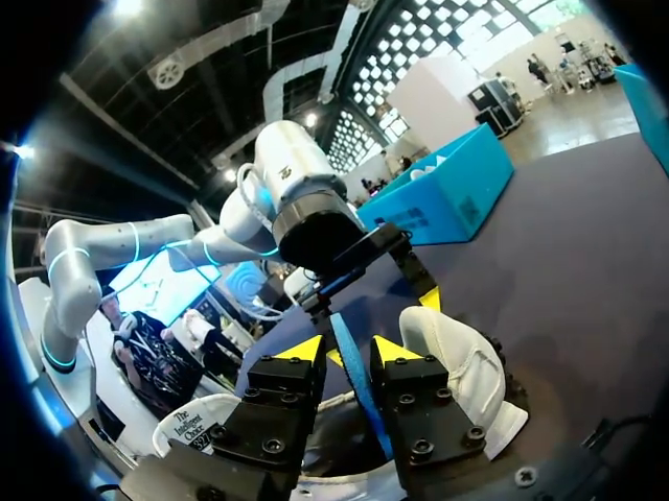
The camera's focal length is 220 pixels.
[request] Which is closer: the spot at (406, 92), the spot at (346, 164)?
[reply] spot at (406, 92)
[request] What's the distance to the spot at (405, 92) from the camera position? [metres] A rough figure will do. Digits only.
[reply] 4.5
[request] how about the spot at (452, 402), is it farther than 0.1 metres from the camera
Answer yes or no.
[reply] no
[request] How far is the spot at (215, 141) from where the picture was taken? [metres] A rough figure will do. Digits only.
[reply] 4.5
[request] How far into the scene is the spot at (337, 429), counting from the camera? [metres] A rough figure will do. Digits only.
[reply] 0.1
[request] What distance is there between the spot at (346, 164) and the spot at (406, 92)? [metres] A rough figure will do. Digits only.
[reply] 3.5
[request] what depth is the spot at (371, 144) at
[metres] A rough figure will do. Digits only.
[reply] 6.5
